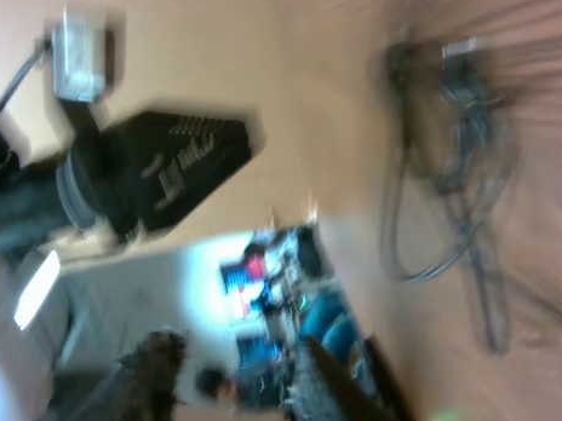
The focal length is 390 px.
point (171, 290) minus point (292, 194) depth = 2860 mm
front-most of point (18, 340), point (152, 24) = point (18, 340)
